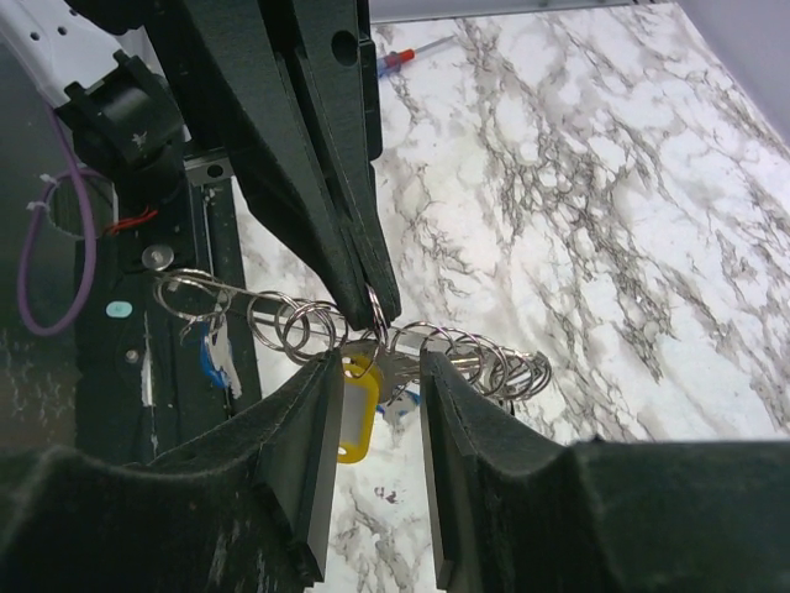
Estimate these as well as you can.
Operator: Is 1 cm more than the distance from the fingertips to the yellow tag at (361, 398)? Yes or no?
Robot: No
